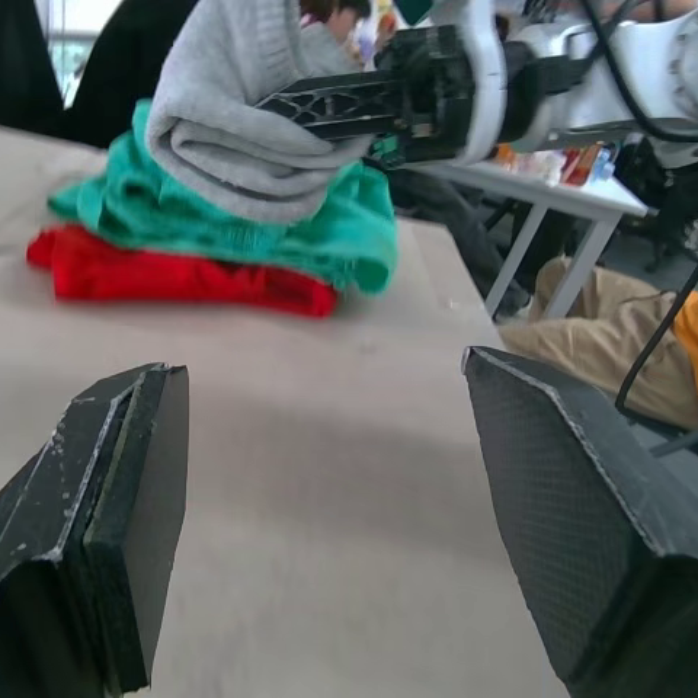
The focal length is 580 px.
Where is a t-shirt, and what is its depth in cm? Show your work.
Location: (178, 275)
Opposite edges: (26, 259), (315, 278)
Span in the image = sqrt((315 - 26)**2 + (278 - 259)**2) = 290 px
Physical span ~ 17.8 cm
Distance from the camera = focal length * physical span / span in the image = 580 * 17.8 / 290 = 35.6 cm
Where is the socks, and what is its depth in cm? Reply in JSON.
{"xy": [252, 118], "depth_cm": 22.6}
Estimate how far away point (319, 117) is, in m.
0.238
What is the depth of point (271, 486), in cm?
24.3
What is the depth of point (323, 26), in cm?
25.5
